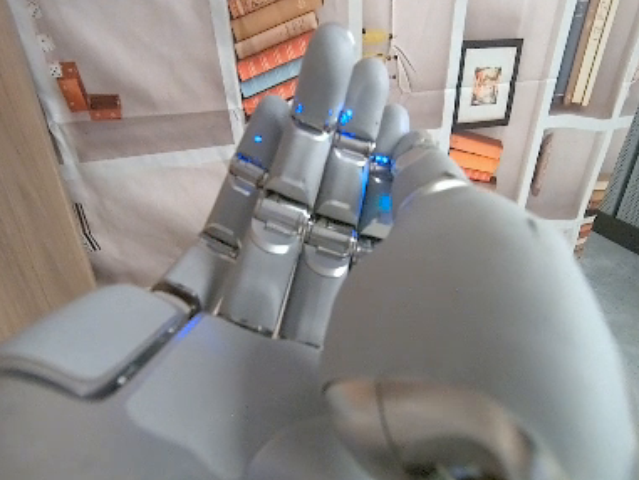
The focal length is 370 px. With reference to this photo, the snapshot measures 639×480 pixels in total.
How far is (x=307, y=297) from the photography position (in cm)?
11.5

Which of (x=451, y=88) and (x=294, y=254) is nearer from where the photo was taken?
(x=294, y=254)

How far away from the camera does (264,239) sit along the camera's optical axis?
0.371ft

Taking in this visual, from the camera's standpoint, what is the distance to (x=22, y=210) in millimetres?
358

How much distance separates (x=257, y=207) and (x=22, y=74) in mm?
414

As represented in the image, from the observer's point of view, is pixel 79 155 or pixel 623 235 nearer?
pixel 79 155

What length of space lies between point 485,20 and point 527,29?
0.068 m

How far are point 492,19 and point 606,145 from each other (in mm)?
323

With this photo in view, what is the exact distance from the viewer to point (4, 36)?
36.1 centimetres

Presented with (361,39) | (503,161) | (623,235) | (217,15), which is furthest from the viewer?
(623,235)

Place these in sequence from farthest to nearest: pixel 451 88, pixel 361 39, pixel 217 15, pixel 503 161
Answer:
pixel 503 161 > pixel 451 88 > pixel 361 39 > pixel 217 15

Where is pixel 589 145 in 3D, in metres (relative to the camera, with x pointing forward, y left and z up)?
(0.629, -0.454, 0.146)

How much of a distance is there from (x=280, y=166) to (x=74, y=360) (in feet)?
0.257

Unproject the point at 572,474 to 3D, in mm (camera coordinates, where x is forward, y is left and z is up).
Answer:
(40, -28, -24)

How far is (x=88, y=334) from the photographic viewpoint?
0.063 metres

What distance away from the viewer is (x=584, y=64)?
55.5cm

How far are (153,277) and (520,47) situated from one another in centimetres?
59.6

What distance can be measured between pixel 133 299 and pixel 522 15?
1.950 feet

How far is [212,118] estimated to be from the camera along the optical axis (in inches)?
18.35

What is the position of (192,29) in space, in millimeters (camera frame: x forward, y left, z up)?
(420, 141, 214)

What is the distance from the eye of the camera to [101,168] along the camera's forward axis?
1.507ft

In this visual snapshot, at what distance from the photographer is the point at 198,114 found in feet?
1.513
